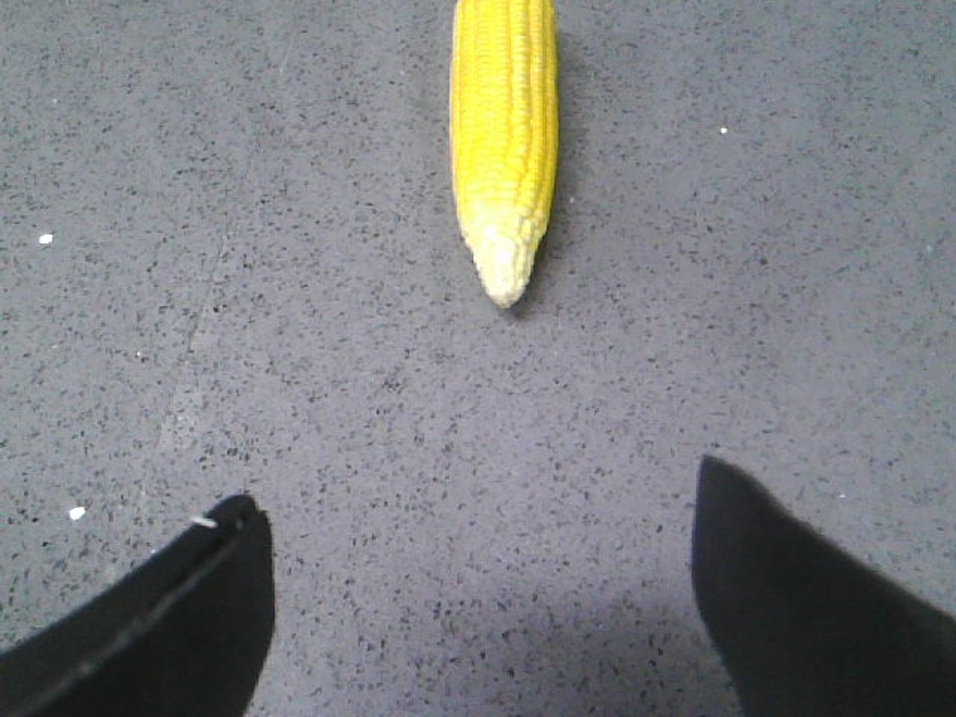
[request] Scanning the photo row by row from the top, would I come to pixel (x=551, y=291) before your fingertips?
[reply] Yes.
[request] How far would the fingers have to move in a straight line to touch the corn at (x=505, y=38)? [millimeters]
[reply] About 270 millimeters straight-line.
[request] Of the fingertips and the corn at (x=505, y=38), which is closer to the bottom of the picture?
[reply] The fingertips are closer to the bottom edge than the corn at (x=505, y=38).
